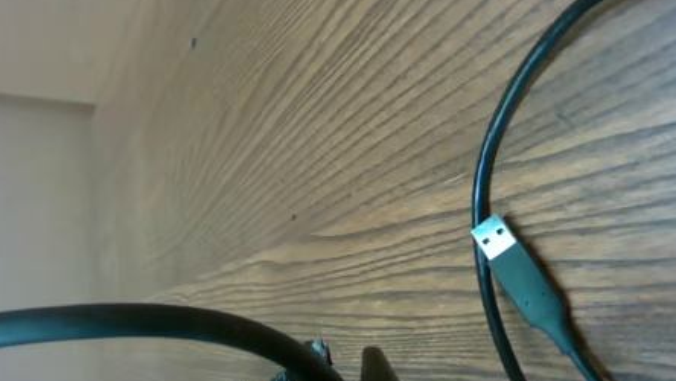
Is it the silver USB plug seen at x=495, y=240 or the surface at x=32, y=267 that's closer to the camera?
The silver USB plug seen at x=495, y=240 is the nearer one.
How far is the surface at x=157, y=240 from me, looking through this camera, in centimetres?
57.1 cm.
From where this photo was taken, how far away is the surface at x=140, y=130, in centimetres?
About 63.7 cm.
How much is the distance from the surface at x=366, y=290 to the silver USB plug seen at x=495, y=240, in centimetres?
That's roughly 9.0 cm.
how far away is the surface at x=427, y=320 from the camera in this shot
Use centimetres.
The depth is 20.9 cm.
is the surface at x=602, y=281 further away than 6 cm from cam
yes
